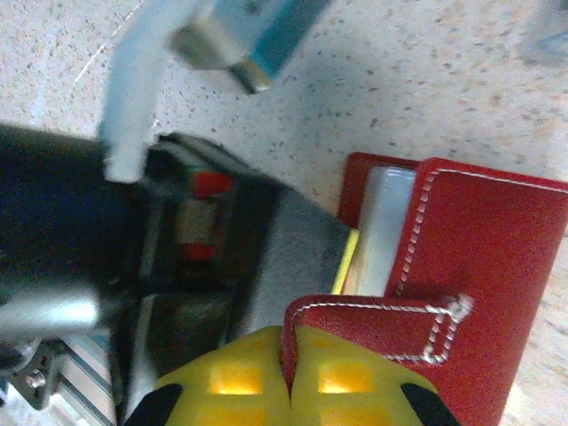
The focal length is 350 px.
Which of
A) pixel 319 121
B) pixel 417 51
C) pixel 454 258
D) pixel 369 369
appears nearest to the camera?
pixel 369 369

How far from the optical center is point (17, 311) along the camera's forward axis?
0.247 ft

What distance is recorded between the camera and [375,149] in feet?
0.51

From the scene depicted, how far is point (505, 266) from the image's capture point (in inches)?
4.99

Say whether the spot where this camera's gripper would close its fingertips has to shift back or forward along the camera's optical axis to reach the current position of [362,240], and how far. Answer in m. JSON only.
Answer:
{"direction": "forward", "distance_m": 0.048}

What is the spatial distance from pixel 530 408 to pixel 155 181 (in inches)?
6.66

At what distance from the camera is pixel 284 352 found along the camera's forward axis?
7.5 cm

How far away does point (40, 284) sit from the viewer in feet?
0.25

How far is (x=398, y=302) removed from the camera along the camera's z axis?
0.375ft

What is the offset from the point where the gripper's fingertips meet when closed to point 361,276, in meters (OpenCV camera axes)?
(0.029, -0.011, 0.047)

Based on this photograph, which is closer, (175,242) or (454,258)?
(175,242)

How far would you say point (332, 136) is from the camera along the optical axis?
16.3 centimetres

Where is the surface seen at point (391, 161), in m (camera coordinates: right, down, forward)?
(0.047, -0.024, 0.152)

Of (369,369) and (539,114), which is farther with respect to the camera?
(539,114)

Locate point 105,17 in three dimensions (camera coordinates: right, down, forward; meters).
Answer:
(-0.112, -0.124, 0.214)

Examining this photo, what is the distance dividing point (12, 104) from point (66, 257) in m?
0.27

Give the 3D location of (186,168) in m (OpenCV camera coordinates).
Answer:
(-0.022, -0.011, 0.078)

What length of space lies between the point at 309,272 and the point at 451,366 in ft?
0.23

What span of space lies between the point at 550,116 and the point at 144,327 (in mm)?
152

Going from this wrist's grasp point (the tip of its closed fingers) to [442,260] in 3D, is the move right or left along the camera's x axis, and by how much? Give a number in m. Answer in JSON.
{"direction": "right", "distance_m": 0.054}

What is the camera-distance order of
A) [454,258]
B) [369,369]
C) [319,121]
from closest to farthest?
[369,369]
[454,258]
[319,121]

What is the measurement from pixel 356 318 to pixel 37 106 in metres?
0.27

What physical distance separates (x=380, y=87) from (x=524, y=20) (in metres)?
0.06

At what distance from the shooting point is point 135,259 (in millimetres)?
85

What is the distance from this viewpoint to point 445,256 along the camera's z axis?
12.1cm

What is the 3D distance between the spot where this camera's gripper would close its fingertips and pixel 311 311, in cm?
1.3

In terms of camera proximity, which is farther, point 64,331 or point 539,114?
point 539,114
